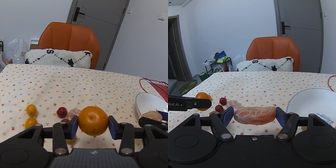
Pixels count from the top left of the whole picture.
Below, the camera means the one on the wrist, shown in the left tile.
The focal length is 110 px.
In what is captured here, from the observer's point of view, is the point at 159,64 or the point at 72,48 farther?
the point at 159,64

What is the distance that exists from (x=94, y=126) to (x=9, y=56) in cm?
199.3

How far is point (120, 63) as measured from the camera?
1.673m

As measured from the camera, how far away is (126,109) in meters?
0.324

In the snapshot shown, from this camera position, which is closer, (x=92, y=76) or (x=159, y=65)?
(x=92, y=76)

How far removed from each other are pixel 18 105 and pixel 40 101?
6.1 cm

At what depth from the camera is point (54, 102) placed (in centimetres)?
28.1

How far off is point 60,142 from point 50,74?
345 mm

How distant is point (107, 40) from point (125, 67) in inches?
24.27

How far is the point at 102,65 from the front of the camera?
82.79 inches

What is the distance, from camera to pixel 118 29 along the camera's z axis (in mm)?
1734

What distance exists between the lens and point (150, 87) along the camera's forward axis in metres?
0.517

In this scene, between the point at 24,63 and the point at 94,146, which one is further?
the point at 24,63

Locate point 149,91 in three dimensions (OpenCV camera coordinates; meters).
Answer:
(0.317, 0.031, 0.484)

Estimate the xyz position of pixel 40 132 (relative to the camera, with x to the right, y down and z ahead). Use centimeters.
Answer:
(-3.7, 3.9, 8.3)

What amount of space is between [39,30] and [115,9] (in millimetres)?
1259

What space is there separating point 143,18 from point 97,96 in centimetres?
146.5

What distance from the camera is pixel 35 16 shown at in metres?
1.351

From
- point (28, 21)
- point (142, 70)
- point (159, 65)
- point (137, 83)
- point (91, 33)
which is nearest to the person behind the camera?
point (137, 83)

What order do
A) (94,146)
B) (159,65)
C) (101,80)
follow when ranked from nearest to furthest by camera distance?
1. (94,146)
2. (101,80)
3. (159,65)

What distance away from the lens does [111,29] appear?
1.721 meters

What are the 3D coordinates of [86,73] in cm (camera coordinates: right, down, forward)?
(1.0, -4.2, 46.5)

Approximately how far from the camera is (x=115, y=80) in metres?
0.476
